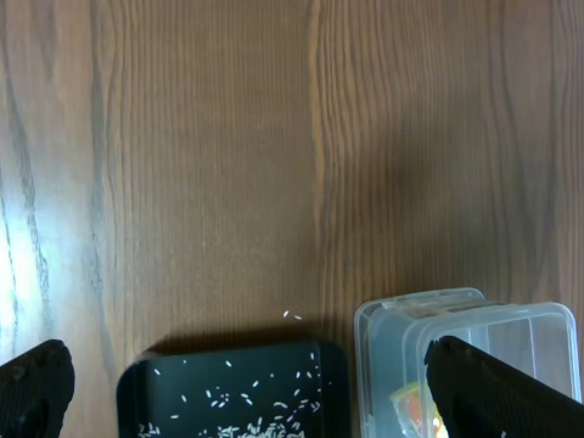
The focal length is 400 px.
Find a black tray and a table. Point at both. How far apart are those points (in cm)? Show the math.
Black tray: at (174, 388), depth ~ 34.0 cm
Table: at (219, 145), depth ~ 35.3 cm
Gap across the image ~ 21.5 cm
Depth gap = 35.3 - 34.0 = 1.3 cm
Straight-line distance = sqrt(gap across the image**2 + depth gap**2) = sqrt(21.5**2 + 1.3**2) = 21.5 cm
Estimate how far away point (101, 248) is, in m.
0.33
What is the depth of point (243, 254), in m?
0.36
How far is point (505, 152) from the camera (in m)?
0.41
